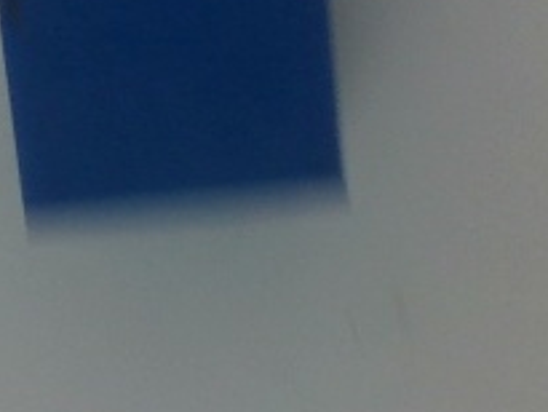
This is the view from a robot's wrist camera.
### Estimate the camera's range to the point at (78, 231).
243 mm.

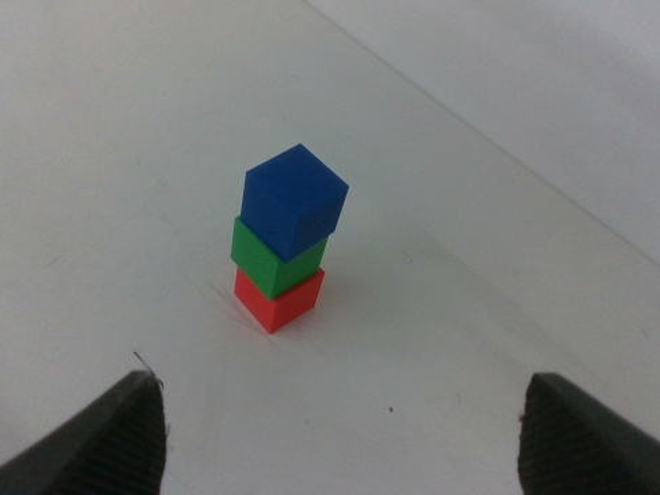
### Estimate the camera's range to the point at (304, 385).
485 mm.

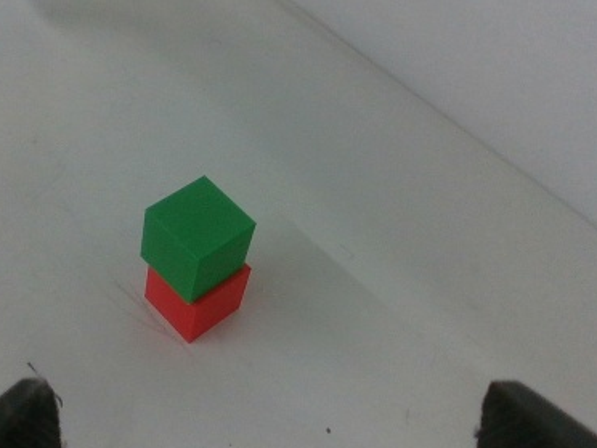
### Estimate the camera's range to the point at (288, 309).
542 mm.

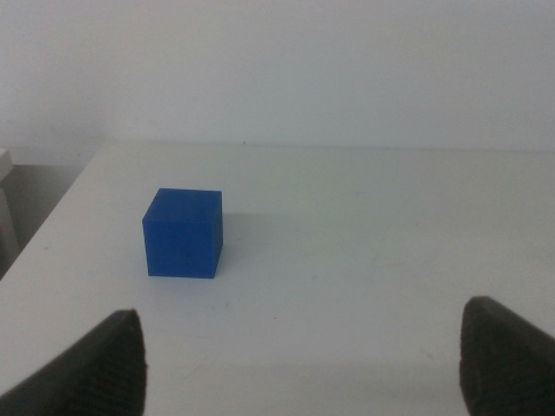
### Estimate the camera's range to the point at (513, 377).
91 mm.

